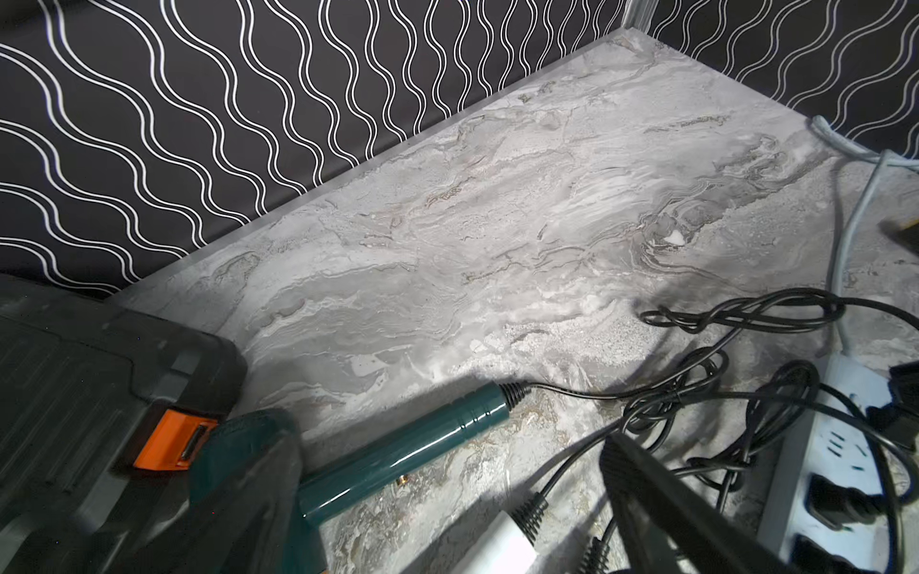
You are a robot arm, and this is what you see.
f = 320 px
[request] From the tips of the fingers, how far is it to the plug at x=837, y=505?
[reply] 28.9 centimeters
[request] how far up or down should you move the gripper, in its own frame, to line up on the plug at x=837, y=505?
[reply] down by 13.4 centimeters
